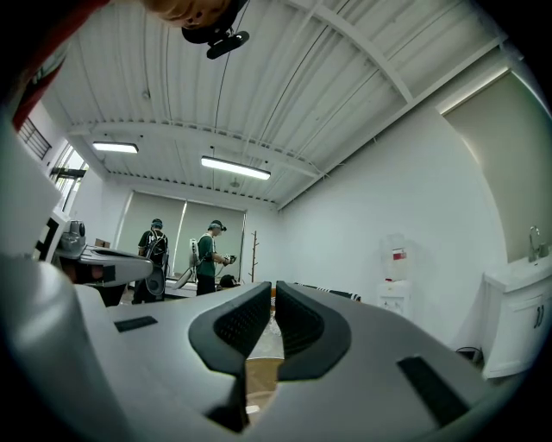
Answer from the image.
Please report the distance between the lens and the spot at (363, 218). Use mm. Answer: Its depth is about 1575 millimetres.
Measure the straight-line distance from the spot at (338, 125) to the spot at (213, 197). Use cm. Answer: Best guess: 327.6 centimetres.
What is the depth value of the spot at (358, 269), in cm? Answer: Somewhere near 150.4 centimetres.
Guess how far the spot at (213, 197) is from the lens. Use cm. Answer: Approximately 339.6 centimetres.
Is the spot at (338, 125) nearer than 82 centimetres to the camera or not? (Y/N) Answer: N
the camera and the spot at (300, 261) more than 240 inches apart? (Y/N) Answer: N
